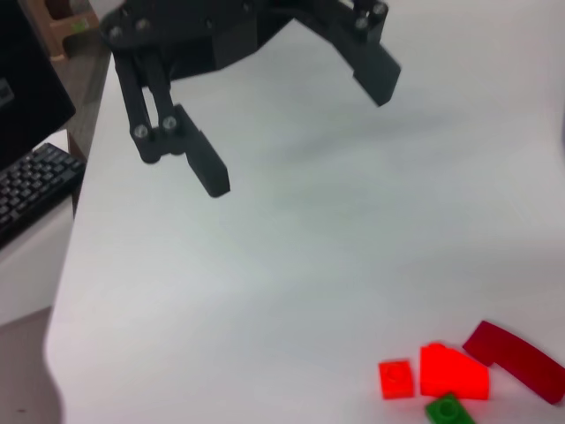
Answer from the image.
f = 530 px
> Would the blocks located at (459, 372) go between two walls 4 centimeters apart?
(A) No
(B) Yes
(B)
